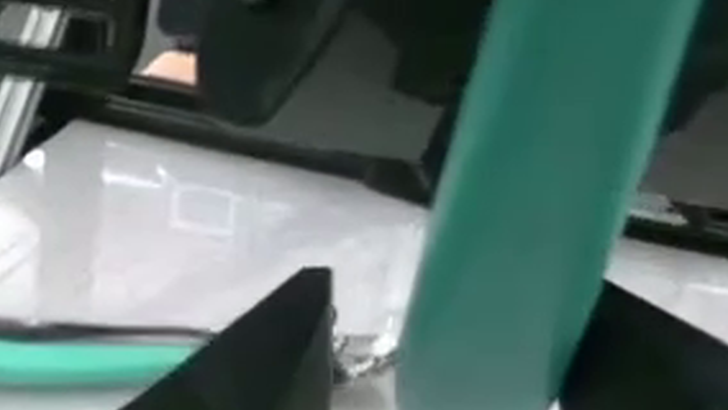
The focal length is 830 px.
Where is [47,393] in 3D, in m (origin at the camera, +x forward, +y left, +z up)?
(0.363, 0.137, -0.081)

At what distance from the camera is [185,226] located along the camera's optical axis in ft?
1.648

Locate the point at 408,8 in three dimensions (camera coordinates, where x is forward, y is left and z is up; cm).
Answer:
(7.5, -0.4, 1.8)

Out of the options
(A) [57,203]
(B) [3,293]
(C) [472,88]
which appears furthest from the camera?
(A) [57,203]

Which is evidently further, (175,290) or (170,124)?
(170,124)

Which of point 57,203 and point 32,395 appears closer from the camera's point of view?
point 32,395

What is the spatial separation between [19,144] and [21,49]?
1.479ft

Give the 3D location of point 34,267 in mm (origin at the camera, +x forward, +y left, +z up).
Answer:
(442, 175, -33)

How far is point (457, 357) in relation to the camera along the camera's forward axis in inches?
3.53

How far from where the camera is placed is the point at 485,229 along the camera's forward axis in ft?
0.257

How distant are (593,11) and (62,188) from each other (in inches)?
19.66

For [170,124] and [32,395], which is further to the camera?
[170,124]

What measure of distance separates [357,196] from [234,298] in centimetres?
15.2

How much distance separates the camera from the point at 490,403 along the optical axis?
9.4 cm

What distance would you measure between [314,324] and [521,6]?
0.039 metres

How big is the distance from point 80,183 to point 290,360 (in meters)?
0.486

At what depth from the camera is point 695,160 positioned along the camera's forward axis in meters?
0.100

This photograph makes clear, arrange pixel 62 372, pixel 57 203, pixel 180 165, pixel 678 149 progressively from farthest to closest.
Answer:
pixel 180 165 > pixel 57 203 > pixel 62 372 > pixel 678 149

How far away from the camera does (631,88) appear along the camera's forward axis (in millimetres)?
69

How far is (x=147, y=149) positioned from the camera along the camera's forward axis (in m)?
0.584

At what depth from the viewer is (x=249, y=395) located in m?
0.071

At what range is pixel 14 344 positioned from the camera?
0.365 m
